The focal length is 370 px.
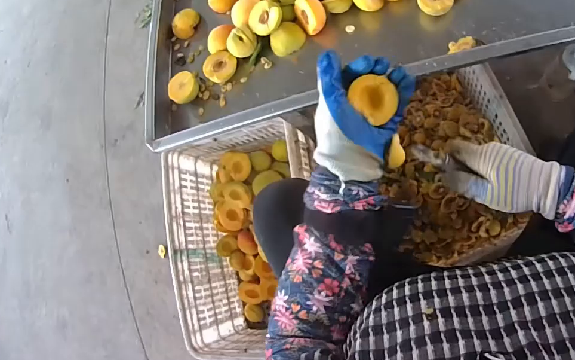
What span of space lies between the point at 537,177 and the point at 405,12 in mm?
387

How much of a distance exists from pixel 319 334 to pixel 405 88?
285 mm

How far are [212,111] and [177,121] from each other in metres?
0.093

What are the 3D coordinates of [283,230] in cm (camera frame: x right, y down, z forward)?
(-0.6, 6.5, 47.4)

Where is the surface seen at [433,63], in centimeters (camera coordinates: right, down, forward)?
(20.5, -16.5, 47.6)

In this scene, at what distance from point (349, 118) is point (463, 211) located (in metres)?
0.445

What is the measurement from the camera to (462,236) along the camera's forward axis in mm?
693

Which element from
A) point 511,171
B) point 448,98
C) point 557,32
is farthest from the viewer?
point 448,98

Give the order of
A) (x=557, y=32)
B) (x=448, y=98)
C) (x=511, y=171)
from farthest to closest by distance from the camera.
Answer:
(x=448, y=98)
(x=557, y=32)
(x=511, y=171)

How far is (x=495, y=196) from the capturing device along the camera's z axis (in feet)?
1.133

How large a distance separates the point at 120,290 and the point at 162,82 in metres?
0.981

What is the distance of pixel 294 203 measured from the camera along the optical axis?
473mm

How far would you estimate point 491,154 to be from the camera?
14.07 inches

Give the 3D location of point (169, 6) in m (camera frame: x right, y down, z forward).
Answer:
(-0.299, -0.392, 0.776)

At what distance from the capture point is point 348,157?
1.203ft

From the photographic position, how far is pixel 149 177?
4.447 ft

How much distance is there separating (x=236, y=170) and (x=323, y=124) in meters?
0.611

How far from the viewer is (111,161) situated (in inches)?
58.00

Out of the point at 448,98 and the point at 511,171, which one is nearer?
the point at 511,171

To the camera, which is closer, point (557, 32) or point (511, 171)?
point (511, 171)

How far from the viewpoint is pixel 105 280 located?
137.2 centimetres

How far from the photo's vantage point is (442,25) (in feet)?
1.767
